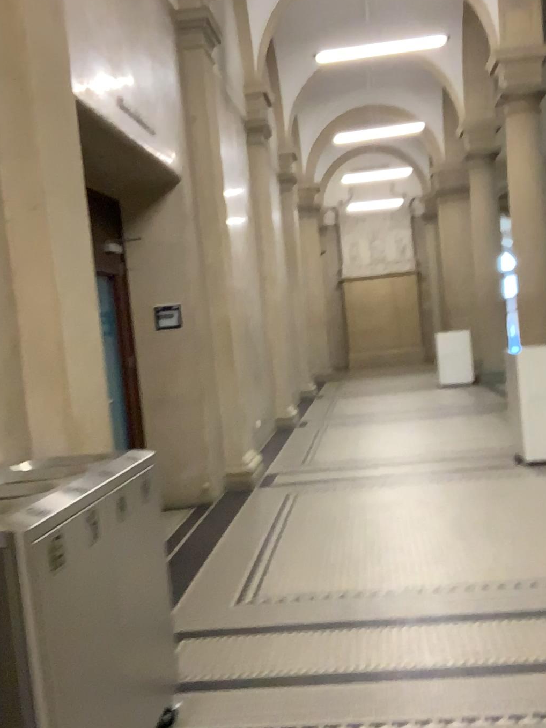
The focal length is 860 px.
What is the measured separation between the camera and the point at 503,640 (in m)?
3.67

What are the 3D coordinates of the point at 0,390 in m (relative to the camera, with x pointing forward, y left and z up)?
(3.29, 1.03, -0.10)

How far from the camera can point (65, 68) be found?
3.85 meters

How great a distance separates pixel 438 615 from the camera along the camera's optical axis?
4.03 meters

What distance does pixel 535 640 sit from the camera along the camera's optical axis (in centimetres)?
362

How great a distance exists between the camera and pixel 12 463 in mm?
3288

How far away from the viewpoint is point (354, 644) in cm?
378

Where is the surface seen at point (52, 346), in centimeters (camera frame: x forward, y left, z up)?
(353, 89, 7)

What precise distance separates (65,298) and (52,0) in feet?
4.38

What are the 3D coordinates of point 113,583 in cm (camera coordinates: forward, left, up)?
(265, 49, -67)

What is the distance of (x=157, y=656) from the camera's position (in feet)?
9.86

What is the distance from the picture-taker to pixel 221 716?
318 cm

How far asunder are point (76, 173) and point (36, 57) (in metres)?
0.50

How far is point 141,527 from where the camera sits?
2.93 meters
